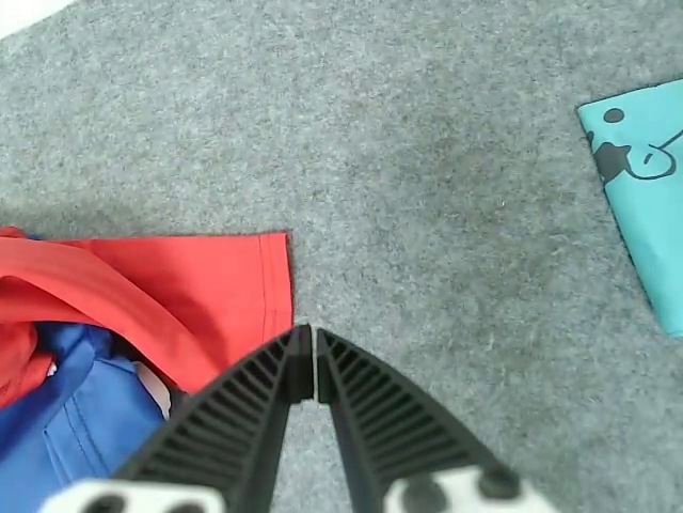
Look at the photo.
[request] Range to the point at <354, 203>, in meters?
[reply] Estimated at 0.323 m.
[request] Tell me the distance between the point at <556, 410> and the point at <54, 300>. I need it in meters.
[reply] Around 0.287 m.
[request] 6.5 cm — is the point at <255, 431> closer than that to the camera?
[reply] No
